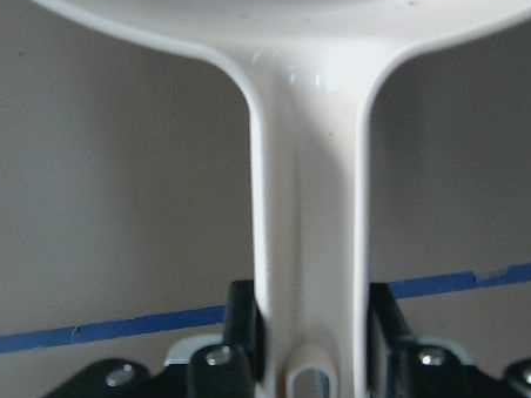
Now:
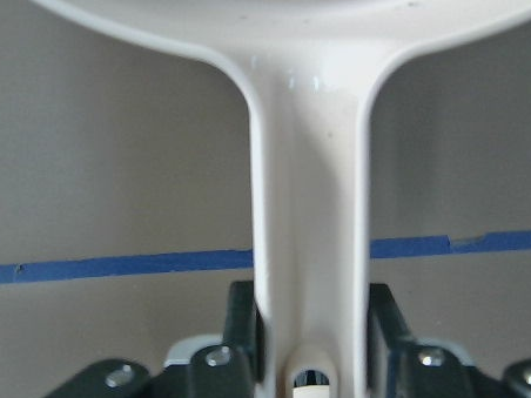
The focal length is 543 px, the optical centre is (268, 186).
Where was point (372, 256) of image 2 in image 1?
[402, 295]
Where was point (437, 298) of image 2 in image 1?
[467, 331]
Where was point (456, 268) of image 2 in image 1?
[482, 301]
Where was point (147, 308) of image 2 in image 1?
hidden
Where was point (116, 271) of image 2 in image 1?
[165, 327]
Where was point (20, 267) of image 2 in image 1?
[76, 328]
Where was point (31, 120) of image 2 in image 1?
[81, 194]
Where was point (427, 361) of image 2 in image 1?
on the gripper
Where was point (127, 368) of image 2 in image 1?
on the gripper
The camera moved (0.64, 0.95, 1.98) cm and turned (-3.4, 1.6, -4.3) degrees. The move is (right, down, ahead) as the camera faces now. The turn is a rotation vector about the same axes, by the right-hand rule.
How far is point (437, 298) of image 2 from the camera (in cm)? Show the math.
Match in image 1: (467, 331)
Lens distortion: small
Corrected for the turn = (467, 331) rotated by (3.4, -1.6, 4.3) degrees = (437, 309)
Parallax in y = 309 - 298 = 11 px
Pixels from centre = 309 - 186 = 123 px
Depth = (focal length · move down - pixels from centre · move ahead) / parallax = (543 · 0.95 - 123 · 1.98) / 11 = (515.85 - 243.54) / 11 = 272.31 / 11 = 24.8 cm
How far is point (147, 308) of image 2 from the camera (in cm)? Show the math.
Match in image 1: hidden, so can't triangulate
Depth by eye ≈ 24.1 cm
